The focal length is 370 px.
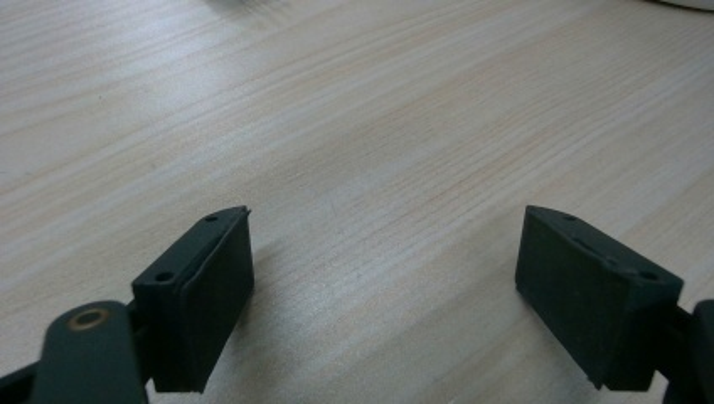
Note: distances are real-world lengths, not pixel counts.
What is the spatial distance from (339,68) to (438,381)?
0.385ft

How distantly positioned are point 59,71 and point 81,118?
0.100 feet

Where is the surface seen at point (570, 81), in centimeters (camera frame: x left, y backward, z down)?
(-8.5, -14.6, -4.9)

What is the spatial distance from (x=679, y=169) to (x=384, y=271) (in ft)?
0.361

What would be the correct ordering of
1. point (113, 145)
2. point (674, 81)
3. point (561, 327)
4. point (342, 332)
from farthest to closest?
1. point (674, 81)
2. point (113, 145)
3. point (342, 332)
4. point (561, 327)

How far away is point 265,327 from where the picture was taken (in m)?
0.098

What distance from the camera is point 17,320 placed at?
0.098 m

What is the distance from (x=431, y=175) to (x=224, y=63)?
0.315ft

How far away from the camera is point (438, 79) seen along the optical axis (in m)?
0.145

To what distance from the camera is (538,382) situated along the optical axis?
0.092 metres

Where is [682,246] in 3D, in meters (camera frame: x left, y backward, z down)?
(-0.100, -0.111, 0.014)

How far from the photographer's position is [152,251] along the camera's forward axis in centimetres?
10.8

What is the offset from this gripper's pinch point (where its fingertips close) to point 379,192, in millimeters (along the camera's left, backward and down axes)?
(2, -6, -11)

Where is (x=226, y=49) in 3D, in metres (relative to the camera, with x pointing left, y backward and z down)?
(0.055, -0.152, -0.064)

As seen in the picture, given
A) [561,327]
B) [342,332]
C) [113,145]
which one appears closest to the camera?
[561,327]

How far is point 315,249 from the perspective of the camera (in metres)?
0.109

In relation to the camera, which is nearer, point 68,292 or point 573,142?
point 68,292

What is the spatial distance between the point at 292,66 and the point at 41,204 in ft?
0.323

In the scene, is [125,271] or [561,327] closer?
[561,327]

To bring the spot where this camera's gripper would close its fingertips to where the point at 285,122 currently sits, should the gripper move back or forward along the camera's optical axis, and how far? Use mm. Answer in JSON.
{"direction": "forward", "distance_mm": 20}

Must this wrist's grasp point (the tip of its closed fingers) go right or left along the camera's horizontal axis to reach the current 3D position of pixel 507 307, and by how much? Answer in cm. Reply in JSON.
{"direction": "right", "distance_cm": 3.2}

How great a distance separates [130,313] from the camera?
61mm

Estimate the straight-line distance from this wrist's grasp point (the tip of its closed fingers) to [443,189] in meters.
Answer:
0.023

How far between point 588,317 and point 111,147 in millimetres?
148

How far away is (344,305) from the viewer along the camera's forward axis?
4.00 inches

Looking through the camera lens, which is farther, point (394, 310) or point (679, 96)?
point (679, 96)

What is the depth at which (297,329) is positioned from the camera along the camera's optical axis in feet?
0.322
